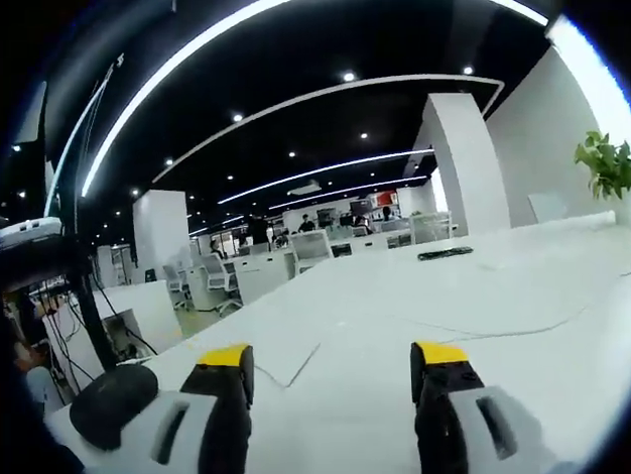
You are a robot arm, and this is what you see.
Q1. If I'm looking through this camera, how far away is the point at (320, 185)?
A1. About 5.0m.

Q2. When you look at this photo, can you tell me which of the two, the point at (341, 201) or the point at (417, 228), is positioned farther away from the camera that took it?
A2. The point at (341, 201).

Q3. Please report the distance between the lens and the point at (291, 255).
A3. About 2.4m.

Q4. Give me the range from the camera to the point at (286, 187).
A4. About 5.0m.

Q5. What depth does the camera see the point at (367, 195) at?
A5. About 4.8m.

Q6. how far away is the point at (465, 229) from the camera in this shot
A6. About 2.1m.

